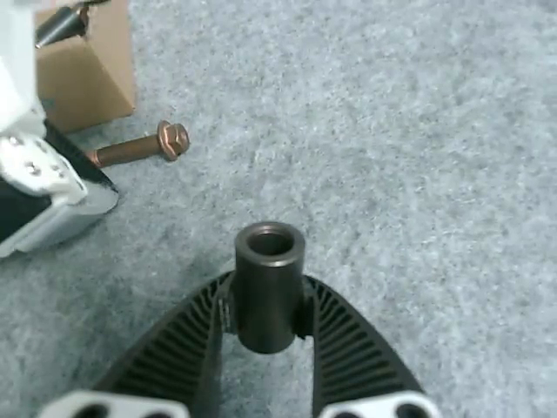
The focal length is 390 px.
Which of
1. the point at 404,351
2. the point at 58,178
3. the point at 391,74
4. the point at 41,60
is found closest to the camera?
the point at 58,178

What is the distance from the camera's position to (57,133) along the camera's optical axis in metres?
0.18

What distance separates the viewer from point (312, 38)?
0.23 m

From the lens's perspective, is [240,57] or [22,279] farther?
[240,57]

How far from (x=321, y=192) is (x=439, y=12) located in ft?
0.45

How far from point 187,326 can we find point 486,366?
4.44 inches

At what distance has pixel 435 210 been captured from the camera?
0.17 m

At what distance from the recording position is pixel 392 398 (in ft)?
0.24

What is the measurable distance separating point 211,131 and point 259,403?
0.14 metres

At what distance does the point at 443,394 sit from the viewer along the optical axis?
0.14 m

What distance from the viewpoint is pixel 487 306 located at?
0.15 meters

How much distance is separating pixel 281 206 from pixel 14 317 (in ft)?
0.44

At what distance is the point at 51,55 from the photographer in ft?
0.61

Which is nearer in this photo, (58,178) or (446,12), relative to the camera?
(58,178)

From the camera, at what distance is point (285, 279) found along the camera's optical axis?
0.11m

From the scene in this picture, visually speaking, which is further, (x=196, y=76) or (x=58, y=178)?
(x=196, y=76)

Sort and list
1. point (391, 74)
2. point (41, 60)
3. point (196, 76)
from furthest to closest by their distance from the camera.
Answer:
1. point (196, 76)
2. point (391, 74)
3. point (41, 60)

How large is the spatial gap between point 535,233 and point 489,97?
2.94 inches

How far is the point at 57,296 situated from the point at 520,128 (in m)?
0.23

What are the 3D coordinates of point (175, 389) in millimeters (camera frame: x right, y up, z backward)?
(-22, -36, -78)

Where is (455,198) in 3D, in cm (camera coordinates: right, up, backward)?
(7.5, 0.5, -17.5)

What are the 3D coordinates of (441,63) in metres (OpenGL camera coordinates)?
(0.083, 0.079, -0.213)

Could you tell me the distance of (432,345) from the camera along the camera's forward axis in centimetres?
15.1
